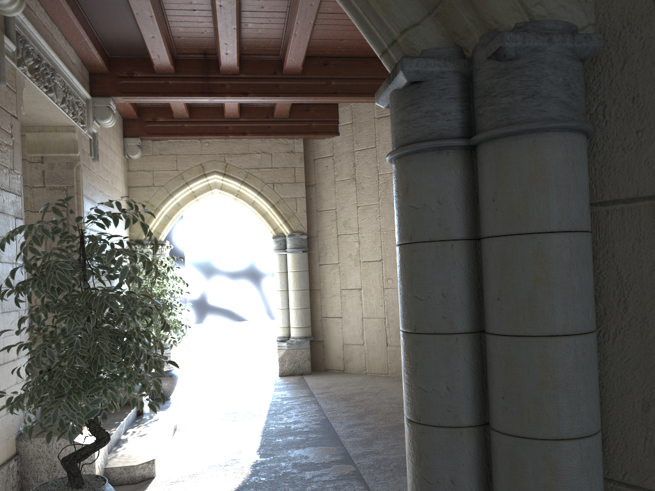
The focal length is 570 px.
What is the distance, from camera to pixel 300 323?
7.00m

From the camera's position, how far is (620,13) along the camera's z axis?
1.34m

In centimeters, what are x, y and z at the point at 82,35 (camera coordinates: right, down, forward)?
(-189, -182, 437)

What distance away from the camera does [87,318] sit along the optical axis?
102 inches

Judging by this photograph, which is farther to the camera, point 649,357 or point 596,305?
point 596,305

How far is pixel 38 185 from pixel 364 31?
404 centimetres

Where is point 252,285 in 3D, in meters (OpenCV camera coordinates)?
(-1.16, 0.21, 8.80)

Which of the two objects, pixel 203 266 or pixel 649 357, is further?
pixel 203 266

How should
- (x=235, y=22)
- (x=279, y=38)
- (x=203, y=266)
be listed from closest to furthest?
(x=235, y=22)
(x=279, y=38)
(x=203, y=266)

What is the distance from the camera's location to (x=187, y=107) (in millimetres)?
6382

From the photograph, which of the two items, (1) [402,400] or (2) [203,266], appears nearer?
(1) [402,400]

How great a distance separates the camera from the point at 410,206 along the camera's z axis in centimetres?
145

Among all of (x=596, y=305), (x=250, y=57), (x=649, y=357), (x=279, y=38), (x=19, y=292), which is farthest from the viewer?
(x=250, y=57)

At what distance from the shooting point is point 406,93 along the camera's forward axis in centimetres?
144

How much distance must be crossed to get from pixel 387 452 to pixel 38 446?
2145mm

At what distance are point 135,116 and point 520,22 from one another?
237 inches

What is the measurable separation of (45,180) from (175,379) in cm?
234

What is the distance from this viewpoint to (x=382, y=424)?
4.56m

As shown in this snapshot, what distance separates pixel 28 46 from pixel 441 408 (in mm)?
3528

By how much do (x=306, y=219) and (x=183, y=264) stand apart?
2.41 m

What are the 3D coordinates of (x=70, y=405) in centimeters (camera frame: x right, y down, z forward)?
(-109, 56, 240)

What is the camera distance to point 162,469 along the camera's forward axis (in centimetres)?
370

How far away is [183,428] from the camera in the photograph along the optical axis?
473cm
